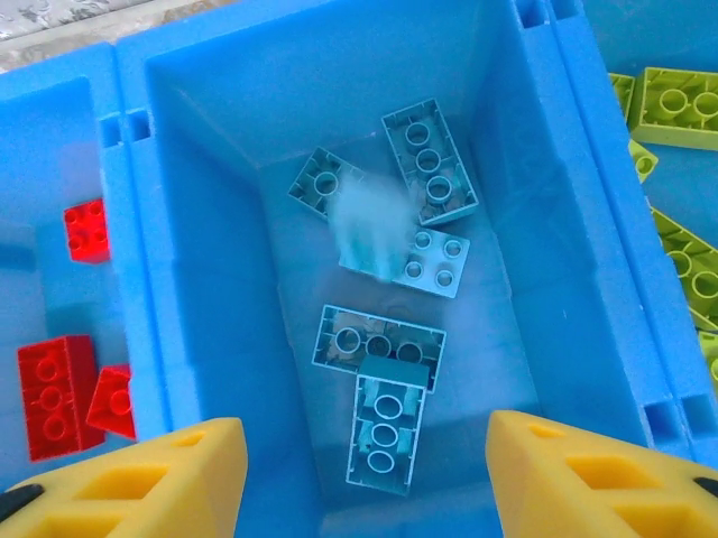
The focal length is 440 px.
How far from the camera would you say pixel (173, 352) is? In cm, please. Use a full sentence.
The z-distance from the camera to pixel (173, 352) is 14.4 cm.

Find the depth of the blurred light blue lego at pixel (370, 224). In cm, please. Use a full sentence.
The z-distance from the camera to the blurred light blue lego at pixel (370, 224) is 22.9 cm.

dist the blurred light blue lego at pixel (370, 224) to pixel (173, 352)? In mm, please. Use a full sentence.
Going straight from the blurred light blue lego at pixel (370, 224) to pixel (173, 352) covers 119 mm.

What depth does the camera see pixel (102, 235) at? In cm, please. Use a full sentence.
The distance from the camera to pixel (102, 235) is 25.1 cm.

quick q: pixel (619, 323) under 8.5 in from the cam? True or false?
true

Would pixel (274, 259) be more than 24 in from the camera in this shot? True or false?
false

